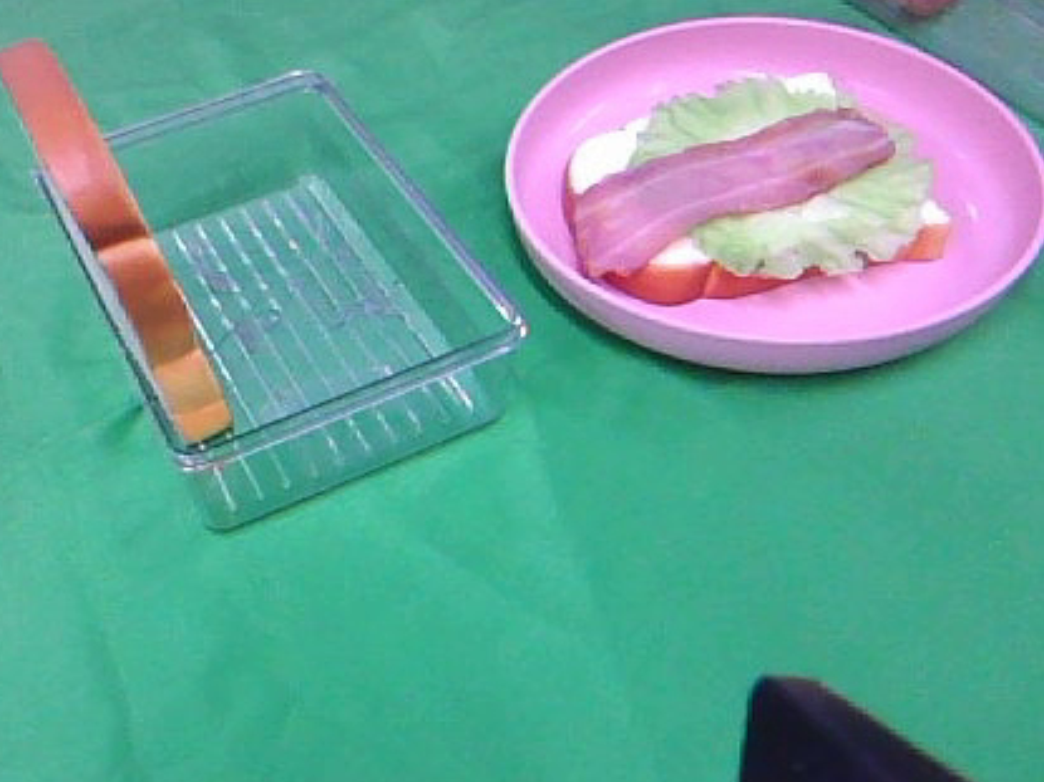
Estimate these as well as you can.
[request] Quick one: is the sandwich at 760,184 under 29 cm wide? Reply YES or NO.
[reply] YES
